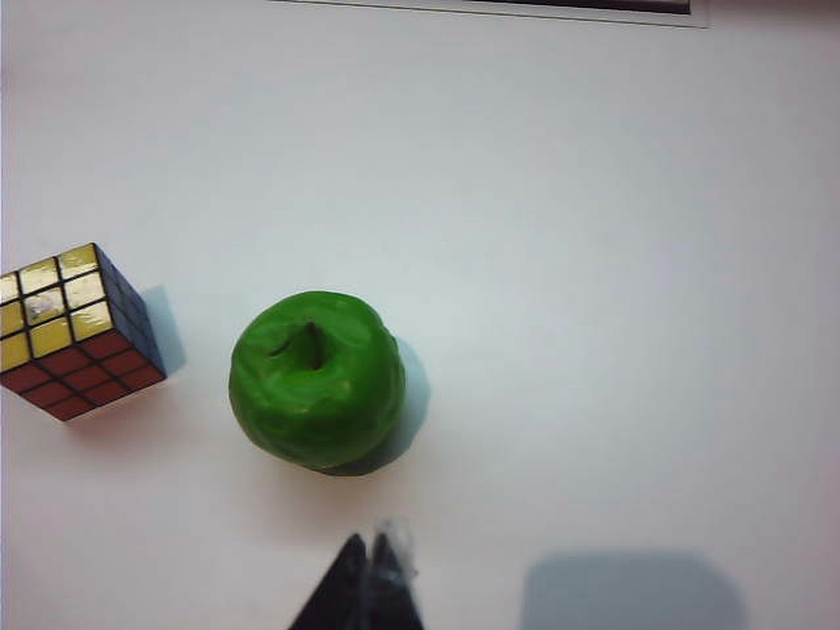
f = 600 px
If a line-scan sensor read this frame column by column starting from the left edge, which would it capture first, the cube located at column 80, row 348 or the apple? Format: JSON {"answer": "the cube"}
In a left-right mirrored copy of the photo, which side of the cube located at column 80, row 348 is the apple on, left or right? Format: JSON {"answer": "left"}
